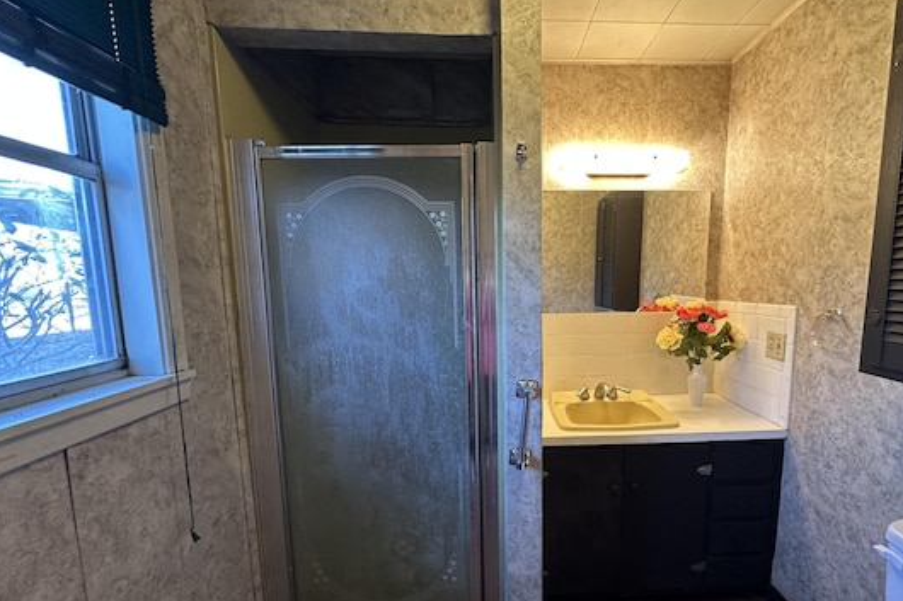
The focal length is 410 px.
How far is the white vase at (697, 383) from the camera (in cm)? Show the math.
Opposite edges: (697, 364), (697, 407)
Physical span ≈ 20.8 cm
Span in pixels = 407 - 364 = 43 px
Distance from the camera = focal length * physical span / span in pixels = 410 * 20.8 / 43 = 198.3 cm
